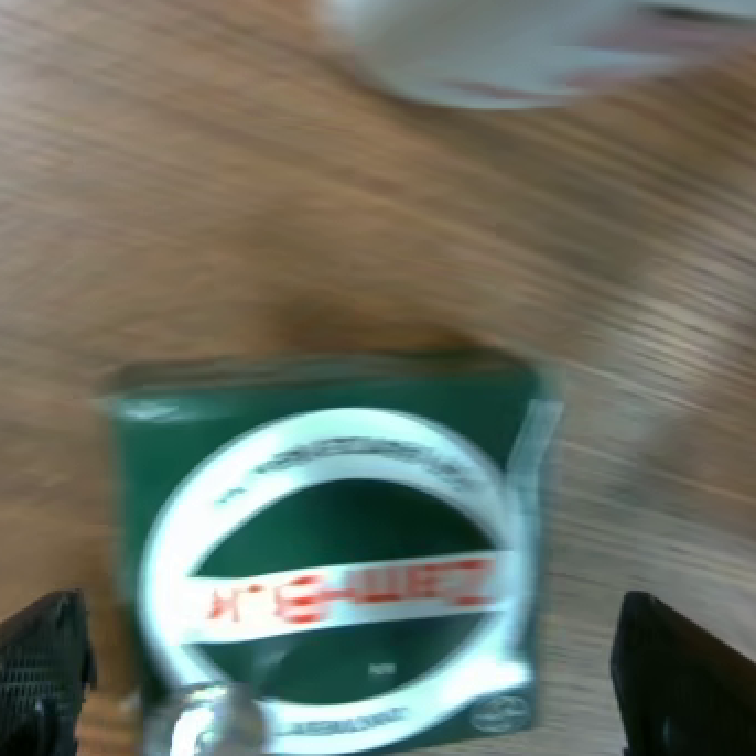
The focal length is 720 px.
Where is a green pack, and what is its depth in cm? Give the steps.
Location: (327, 569)
Endpoints: (118, 569), (541, 551)
Size in pixels = sqrt((541 - 118)**2 + (569 - 551)**2) = 423 px
Physical size ~ 6.3 cm
Distance from the camera = focal length * physical size / size in pixels = 720 * 6.3 / 423 = 10.7 cm
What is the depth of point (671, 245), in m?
0.136
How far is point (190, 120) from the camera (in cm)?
11.3
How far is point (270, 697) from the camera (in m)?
0.106
